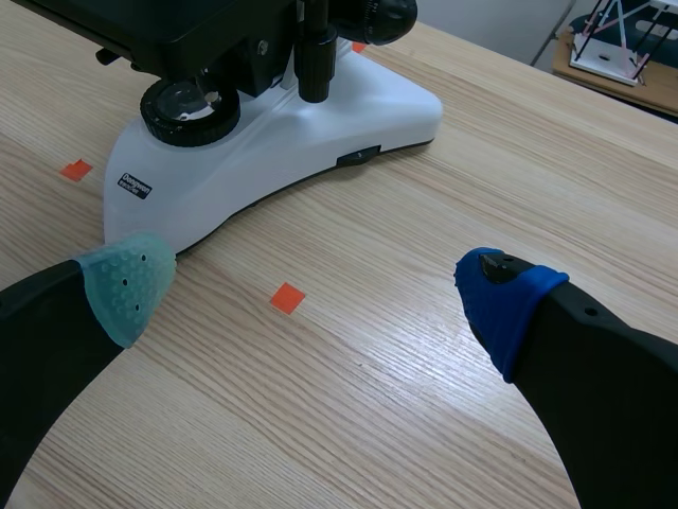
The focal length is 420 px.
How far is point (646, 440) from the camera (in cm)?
6.4
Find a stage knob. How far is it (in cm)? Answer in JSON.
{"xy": [316, 55], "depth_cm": 25.4}
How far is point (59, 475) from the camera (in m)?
0.234
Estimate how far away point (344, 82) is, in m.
0.345
